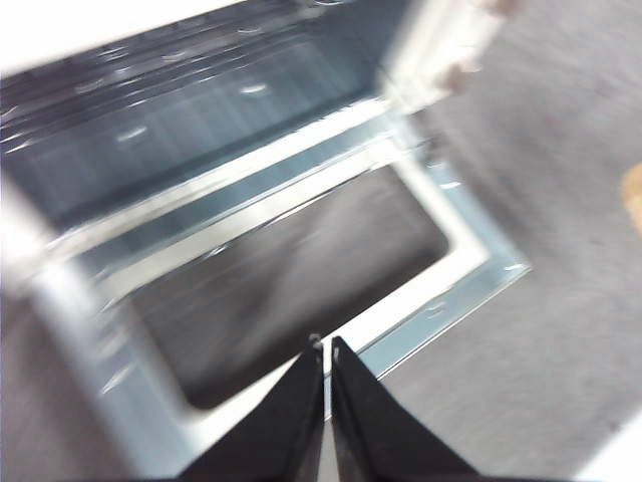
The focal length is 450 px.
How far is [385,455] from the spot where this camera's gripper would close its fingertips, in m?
0.064

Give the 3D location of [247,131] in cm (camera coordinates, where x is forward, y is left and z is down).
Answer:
(35.5, 6.3, -8.6)

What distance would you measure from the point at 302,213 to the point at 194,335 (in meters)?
0.126

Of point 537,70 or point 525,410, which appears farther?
point 537,70

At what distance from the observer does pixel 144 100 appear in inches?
13.74

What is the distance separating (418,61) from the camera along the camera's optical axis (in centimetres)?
32.7

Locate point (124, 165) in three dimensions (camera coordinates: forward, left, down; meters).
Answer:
(0.328, 0.146, -0.055)

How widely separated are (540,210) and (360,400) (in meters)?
0.398

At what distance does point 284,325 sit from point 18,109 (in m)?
0.244

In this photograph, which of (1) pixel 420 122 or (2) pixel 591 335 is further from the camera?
(1) pixel 420 122

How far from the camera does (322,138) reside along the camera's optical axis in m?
0.358

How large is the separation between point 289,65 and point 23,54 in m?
0.266

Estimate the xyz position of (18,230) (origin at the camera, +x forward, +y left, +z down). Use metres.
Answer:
(0.219, 0.148, -0.005)

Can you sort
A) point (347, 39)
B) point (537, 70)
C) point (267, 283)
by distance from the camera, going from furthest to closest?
1. point (537, 70)
2. point (347, 39)
3. point (267, 283)

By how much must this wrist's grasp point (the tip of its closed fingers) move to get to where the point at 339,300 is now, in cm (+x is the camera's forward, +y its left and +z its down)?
(21.8, -0.8, 1.9)

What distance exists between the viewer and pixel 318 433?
0.319 feet

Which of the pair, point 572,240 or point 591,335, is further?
point 572,240

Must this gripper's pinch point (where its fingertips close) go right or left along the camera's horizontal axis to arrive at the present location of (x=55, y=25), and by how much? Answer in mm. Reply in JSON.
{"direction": "left", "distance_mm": 86}

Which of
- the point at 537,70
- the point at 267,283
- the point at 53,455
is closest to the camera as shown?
the point at 53,455

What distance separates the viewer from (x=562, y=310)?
0.393 metres

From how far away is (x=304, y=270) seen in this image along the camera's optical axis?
35.3cm

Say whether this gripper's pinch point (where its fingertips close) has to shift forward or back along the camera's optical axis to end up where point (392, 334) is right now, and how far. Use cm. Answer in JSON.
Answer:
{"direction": "forward", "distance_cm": 16.9}

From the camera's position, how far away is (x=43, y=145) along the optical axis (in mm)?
325

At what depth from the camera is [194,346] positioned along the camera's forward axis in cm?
31.4

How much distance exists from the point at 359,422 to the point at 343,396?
11 mm

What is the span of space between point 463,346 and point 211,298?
0.198m

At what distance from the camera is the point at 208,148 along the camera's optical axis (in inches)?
13.50
